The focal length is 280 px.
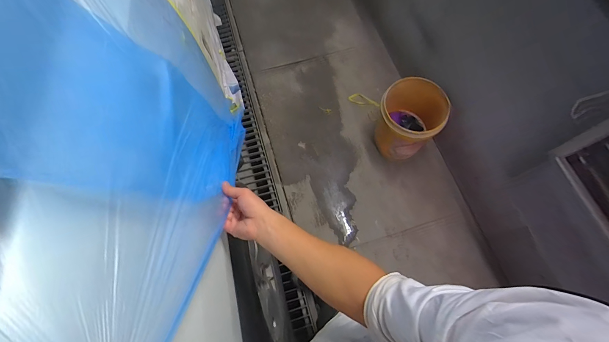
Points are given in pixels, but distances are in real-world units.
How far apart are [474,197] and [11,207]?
5.152 ft

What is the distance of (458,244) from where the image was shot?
1.351 metres

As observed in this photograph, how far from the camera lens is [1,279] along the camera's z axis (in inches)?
8.85

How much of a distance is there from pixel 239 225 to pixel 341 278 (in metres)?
0.198

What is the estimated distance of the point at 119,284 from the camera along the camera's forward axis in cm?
28.9

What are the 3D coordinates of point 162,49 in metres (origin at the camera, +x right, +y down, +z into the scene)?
(-0.292, -0.250, 0.585)

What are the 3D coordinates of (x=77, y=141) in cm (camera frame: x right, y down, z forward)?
(-26.0, -3.4, 32.6)

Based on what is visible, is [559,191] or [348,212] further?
[348,212]

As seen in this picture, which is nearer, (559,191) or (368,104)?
(559,191)

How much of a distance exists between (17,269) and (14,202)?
0.060m

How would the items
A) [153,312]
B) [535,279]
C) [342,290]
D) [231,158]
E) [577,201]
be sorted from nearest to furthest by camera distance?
1. [153,312]
2. [342,290]
3. [231,158]
4. [577,201]
5. [535,279]

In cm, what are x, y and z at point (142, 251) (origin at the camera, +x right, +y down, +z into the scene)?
(-18.9, 9.4, 33.3)

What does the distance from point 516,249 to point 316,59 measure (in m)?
1.466

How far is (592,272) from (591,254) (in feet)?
0.297

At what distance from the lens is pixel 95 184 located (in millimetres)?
321

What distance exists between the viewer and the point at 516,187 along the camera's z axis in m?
0.977

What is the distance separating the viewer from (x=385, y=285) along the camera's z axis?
0.357 meters

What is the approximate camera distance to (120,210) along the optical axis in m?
0.332

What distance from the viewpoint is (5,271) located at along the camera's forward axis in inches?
9.00

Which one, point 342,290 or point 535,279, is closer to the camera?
point 342,290

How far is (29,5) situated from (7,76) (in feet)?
0.399

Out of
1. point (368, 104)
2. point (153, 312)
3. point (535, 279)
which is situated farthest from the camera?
point (368, 104)

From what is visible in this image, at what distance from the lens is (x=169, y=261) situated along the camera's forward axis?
355 mm
